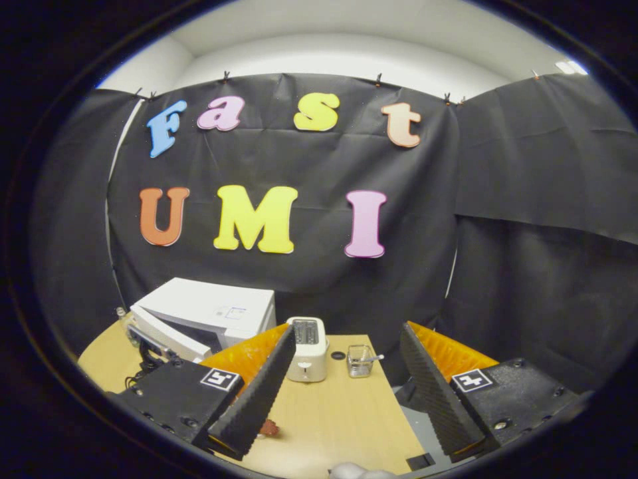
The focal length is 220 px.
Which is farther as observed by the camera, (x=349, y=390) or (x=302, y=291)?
(x=302, y=291)

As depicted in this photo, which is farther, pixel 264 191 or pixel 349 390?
pixel 264 191

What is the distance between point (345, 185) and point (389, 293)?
0.57 meters

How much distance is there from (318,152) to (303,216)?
0.32 metres

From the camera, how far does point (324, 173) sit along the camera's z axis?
0.85 m

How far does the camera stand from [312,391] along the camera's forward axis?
1.559ft

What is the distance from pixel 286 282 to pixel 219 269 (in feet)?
1.01

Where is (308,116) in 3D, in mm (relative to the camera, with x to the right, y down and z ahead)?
(-64, -640, 821)

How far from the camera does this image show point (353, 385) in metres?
0.50

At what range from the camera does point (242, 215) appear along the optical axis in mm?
858

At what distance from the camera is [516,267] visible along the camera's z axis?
0.44m

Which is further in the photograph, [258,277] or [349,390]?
[258,277]

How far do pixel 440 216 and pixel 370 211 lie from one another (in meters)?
0.33

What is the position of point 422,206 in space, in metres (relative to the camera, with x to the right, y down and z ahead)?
(0.450, -0.168, 0.842)

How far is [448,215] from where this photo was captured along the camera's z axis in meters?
0.82

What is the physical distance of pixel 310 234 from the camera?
0.87 m

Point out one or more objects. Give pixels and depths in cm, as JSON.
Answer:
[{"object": "toaster", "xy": [307, 356], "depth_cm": 48.5}]

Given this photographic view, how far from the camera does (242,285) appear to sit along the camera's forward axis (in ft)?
2.86
